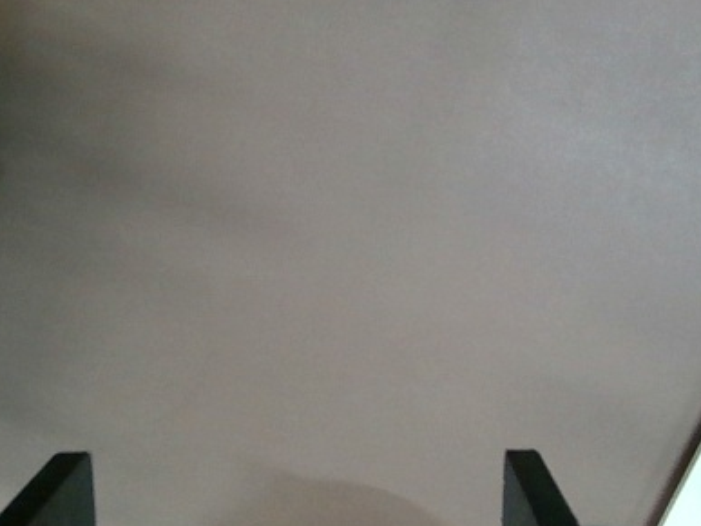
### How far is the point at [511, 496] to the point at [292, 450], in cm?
46.5cm

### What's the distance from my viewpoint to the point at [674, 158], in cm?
49.5cm

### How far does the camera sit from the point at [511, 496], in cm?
13.0cm

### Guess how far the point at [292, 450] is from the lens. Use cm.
57.6cm

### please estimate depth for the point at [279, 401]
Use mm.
567mm

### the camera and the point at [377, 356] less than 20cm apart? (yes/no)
no

